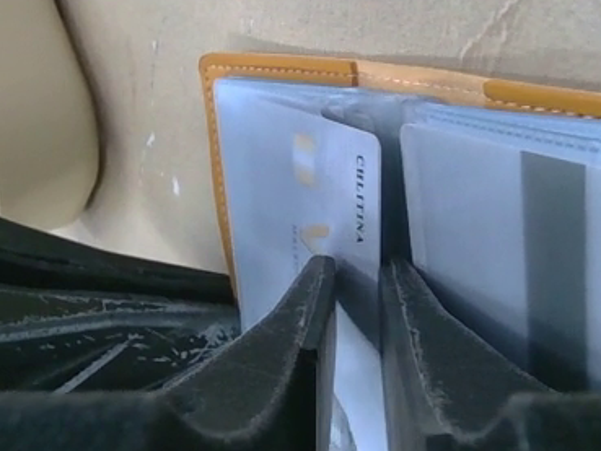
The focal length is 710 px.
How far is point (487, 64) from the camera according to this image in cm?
12.0

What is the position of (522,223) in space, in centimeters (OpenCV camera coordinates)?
(3.2, 0.0, 10.1)

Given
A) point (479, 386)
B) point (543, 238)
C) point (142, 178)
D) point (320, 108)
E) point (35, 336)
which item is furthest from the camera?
point (142, 178)

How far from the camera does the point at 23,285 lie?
7.53 inches

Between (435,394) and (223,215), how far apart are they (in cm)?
13.3

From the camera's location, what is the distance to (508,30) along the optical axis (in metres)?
0.115

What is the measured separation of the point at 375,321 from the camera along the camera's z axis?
0.142 meters

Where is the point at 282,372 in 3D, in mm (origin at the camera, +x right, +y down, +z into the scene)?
(-2, 17, 86)

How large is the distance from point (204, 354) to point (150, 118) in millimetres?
92

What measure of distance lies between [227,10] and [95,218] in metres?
0.171

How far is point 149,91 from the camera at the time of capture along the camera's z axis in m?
0.248

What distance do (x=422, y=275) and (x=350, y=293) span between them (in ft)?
0.069

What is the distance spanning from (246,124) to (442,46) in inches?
2.19

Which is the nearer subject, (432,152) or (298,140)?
(432,152)

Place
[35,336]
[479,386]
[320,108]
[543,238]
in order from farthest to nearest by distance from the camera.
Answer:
1. [35,336]
2. [320,108]
3. [543,238]
4. [479,386]

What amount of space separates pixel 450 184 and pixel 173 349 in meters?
0.111

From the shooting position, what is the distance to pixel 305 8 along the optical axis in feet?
0.527

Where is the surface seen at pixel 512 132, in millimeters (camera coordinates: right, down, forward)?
(31, -14, 101)

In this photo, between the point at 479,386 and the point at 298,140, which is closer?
the point at 479,386

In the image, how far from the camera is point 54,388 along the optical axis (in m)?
0.193

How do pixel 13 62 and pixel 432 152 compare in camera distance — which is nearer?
pixel 432 152

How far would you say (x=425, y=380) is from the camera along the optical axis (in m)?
0.081

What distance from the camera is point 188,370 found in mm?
205
